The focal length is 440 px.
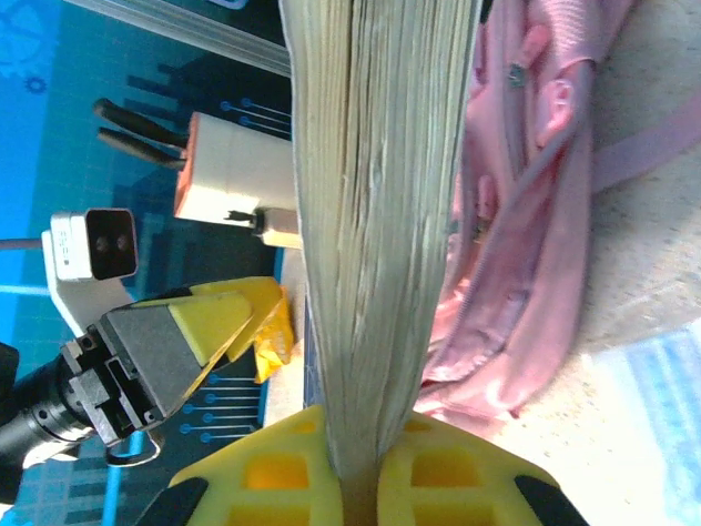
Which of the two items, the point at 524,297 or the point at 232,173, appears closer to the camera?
the point at 524,297

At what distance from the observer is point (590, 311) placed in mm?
279

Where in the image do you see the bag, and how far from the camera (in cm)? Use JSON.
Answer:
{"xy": [529, 219], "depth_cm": 26.1}

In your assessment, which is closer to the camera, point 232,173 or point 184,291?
point 184,291

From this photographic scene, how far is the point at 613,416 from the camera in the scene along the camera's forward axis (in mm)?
256

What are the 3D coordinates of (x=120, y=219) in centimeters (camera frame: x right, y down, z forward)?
(-14.2, -2.7, 26.8)

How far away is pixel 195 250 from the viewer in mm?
817

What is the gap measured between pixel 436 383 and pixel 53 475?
2.350 ft

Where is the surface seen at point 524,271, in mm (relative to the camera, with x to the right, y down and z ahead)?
(107, 5, 266)

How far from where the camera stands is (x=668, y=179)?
0.815 feet

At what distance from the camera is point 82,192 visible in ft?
2.40

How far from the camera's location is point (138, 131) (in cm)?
59.5

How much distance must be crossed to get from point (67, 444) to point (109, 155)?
2.030 ft

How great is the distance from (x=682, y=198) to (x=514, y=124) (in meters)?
0.11

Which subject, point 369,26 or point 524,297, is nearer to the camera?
point 369,26

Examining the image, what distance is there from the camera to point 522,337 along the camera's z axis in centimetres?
26.6

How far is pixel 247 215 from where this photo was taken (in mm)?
658
